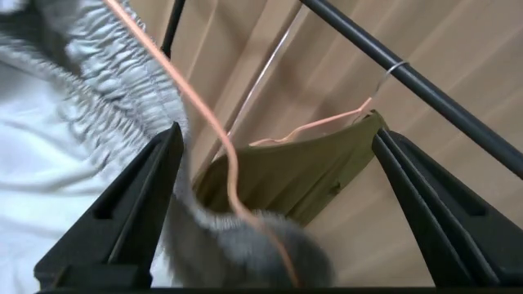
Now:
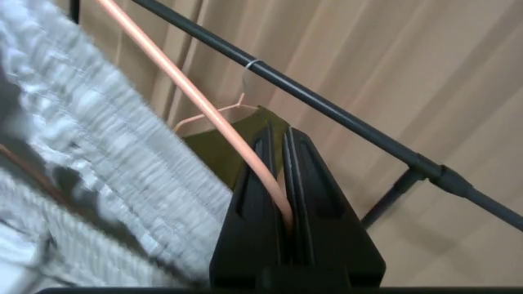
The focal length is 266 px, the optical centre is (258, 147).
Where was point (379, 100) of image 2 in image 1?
[519, 133]
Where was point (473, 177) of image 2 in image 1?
out of view
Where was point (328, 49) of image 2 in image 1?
[469, 59]
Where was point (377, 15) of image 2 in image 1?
out of view
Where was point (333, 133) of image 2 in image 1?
[438, 158]
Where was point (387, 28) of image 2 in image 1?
out of view
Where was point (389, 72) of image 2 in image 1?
out of view
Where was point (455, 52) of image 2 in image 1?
out of view
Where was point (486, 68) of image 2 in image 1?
out of view
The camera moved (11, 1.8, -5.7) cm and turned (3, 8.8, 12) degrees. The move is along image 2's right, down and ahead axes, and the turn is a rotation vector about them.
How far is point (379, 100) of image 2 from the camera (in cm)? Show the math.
In image 1: (519, 133)
Lens distortion: too large to triangulate
Estimated depth ≈ 61.3 cm
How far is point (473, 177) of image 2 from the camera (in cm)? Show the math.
In image 1: out of view, so can't triangulate
Estimated depth ≈ 66.8 cm
